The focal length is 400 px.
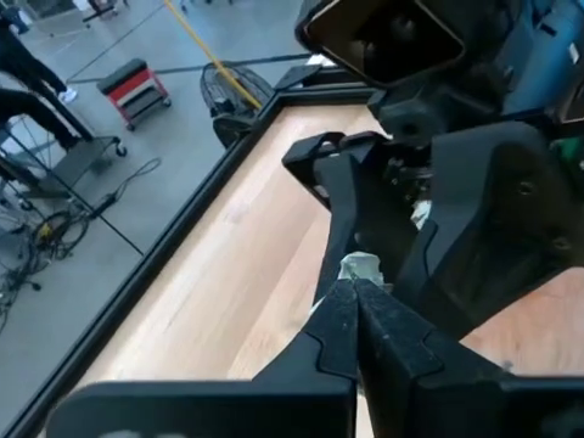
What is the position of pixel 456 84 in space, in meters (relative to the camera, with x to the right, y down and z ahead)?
(0.057, -0.046, 0.132)

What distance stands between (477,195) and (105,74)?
178.18 inches

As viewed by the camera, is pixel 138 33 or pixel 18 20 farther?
pixel 138 33

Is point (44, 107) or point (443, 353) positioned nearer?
point (443, 353)

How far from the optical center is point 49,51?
5184 millimetres

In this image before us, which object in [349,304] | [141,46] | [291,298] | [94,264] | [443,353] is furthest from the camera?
[141,46]

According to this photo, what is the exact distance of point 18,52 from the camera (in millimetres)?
2453

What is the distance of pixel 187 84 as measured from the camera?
10.627ft

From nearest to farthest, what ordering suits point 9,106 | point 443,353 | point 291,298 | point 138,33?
1. point 443,353
2. point 291,298
3. point 9,106
4. point 138,33

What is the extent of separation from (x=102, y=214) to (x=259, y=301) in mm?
2288

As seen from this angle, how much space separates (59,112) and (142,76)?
0.625 metres

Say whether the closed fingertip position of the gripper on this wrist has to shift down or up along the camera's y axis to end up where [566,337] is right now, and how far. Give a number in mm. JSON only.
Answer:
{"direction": "down", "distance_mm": 60}

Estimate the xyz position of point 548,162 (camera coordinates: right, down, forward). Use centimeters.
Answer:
(6.5, -1.4, 9.5)

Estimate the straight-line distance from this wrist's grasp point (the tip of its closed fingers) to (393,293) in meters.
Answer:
0.015

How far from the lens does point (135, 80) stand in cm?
295.1

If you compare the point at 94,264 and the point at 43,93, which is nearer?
the point at 94,264

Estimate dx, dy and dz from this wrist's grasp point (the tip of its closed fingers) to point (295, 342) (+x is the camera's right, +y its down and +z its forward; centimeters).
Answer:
(-1.6, 0.2, -3.9)

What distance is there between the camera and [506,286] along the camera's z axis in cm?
11.7

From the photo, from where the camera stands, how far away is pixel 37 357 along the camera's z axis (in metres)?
1.771

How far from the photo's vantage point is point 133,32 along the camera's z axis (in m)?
4.949

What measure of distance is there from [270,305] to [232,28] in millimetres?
3882

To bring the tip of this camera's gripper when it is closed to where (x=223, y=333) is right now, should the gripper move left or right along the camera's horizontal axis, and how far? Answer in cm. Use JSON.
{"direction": "left", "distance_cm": 7.9}

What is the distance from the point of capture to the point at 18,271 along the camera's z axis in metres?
2.277

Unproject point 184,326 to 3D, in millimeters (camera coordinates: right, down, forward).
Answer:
(-105, 106, 392)

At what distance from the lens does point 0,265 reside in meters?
2.423

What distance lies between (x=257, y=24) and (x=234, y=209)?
3.520 m

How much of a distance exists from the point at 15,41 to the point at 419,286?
3.057 meters
